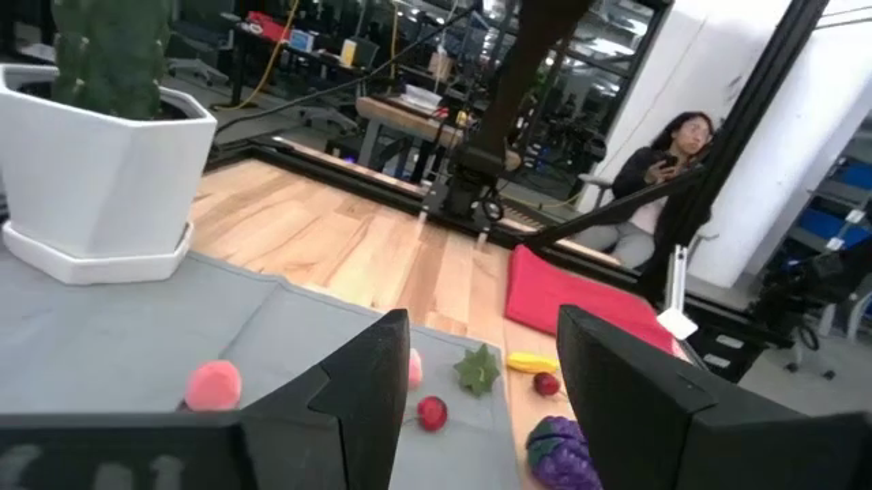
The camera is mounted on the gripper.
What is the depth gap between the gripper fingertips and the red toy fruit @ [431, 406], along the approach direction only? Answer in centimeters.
The approach depth from the fingertips to the red toy fruit @ [431, 406] is about 17.2 centimeters.
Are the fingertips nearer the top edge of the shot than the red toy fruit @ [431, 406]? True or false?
True.
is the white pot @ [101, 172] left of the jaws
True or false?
true
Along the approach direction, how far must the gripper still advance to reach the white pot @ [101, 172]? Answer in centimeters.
Counting only the direction the gripper points, the white pot @ [101, 172] is ahead of the jaw tips by 20.7 centimeters.
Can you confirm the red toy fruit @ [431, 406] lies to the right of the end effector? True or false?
false
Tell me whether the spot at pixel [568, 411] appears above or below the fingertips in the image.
In the image, the spot at pixel [568, 411] is below the fingertips.
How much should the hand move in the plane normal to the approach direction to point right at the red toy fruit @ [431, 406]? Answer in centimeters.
To line the gripper up with the red toy fruit @ [431, 406] in its own frame, it should move 1.8 centimeters left and 16.6 centimeters down.
